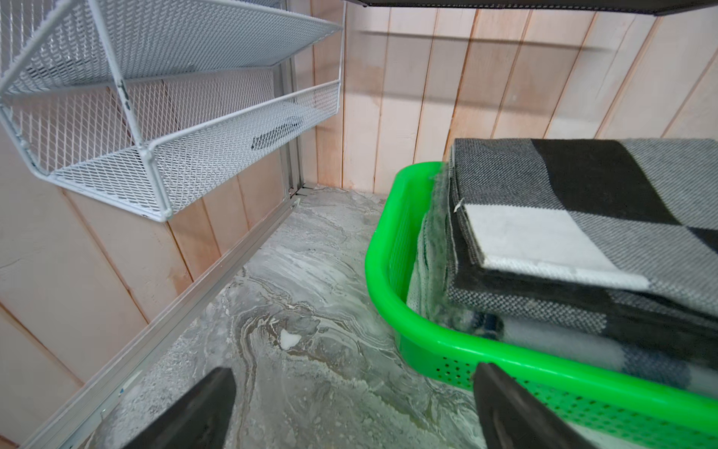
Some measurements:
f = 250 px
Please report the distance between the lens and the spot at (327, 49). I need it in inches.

16.6 inches

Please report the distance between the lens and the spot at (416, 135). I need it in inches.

17.6 inches

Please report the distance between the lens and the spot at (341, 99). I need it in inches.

17.8 inches

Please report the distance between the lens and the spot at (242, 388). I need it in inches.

3.2 inches

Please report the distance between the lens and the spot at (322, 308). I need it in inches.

10.6 inches

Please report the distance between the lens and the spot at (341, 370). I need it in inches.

8.6 inches

